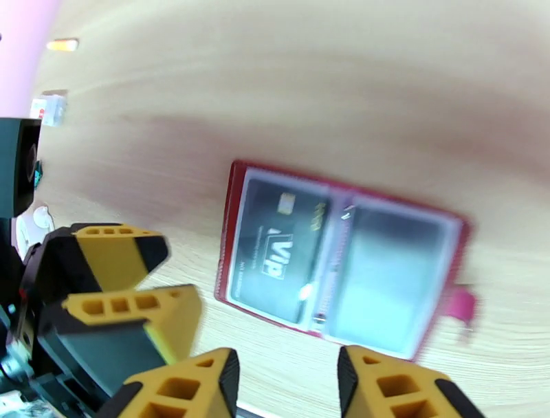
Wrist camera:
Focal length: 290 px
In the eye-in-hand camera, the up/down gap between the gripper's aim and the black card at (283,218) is 0.004 m up.
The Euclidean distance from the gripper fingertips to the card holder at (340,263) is 0.083 m.
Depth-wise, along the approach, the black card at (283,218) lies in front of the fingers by 0.096 m.
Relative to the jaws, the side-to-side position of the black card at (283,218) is 0.003 m left.
